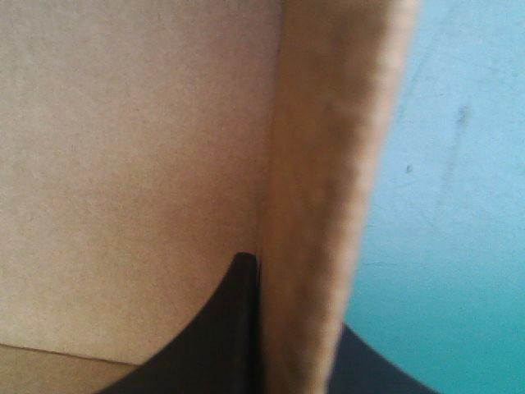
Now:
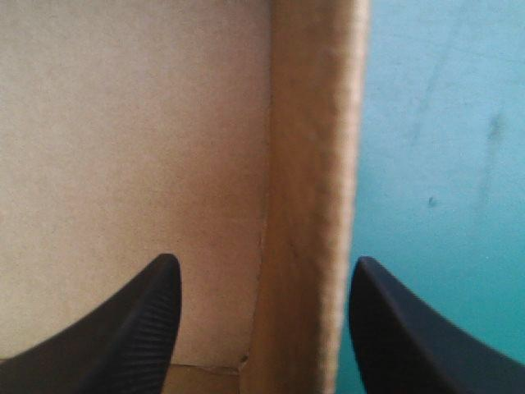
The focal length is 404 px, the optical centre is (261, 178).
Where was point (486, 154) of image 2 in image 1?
[454, 136]
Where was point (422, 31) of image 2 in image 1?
[413, 36]
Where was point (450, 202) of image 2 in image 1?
[423, 171]
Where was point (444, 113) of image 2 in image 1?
[424, 100]
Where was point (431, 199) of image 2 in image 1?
[409, 167]
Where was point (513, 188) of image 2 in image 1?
[473, 165]
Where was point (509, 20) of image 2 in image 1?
[478, 35]
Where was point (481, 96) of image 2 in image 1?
[453, 90]
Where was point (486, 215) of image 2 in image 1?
[450, 185]
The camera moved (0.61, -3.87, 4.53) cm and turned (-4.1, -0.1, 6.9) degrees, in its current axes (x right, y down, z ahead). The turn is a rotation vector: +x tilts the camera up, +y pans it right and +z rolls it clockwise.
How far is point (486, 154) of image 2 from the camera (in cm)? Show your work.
Match in image 1: (454, 136)
Lens distortion: small
With the camera's turn undone = (454, 136) rotated by (4.1, 0.1, -6.9) degrees = (449, 83)
Disparity in y = 83 − 154 = -71 px
Pixels from centre = 83 − 178 = -95 px
Depth = (focal length × move down − pixels from centre × move ahead) ÷ disparity = (404 × (-3.87) − (-95) × 4.53) ÷ (-71) = (-1563.48 − (-430.35)) ÷ (-71) = -1133.13 ÷ (-71) = 16.0 cm
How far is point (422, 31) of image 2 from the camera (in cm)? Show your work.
Match in image 1: (413, 36)
Lens distortion: small
With the camera's turn undone = (413, 36) rotated by (4.1, 0.1, -6.9) degrees = (398, -15)
Disparity in y = -15 − 31 = -46 px
Pixels from centre = -15 − 178 = -193 px
Depth = (focal length × move down − pixels from centre × move ahead) ÷ disparity = (404 × (-3.87) − (-193) × 4.53) ÷ (-46) = (-1563.48 − (-874.29)) ÷ (-46) = -689.19 ÷ (-46) = 15.0 cm
